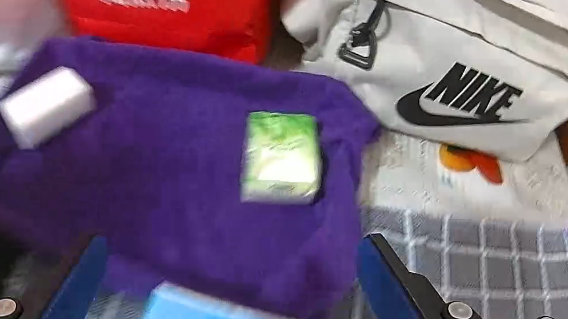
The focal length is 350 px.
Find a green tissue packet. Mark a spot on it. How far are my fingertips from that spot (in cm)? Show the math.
Where the fingertips would meet: at (235, 237), depth ≈ 12.9 cm
Green tissue packet: at (280, 157), depth ≈ 26.4 cm
Ahead = object depth - fingertip depth = 26.4 - 12.9 = 13.5 cm
Right of the fingertips ≈ 3.5 cm
Down from the fingertips ≈ -2.4 cm
Distance = √(ahead² + right² + down²) = √(13.5² + 3.5² + (-2.4)²) = 14.2 cm
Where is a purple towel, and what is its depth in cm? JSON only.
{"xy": [168, 153], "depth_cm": 29.8}
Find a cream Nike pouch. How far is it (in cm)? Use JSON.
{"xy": [454, 50], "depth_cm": 24.0}
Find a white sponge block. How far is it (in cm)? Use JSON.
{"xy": [47, 104], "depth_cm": 28.7}
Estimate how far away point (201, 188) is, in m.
0.276
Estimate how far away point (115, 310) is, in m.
0.217
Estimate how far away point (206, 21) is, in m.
0.310
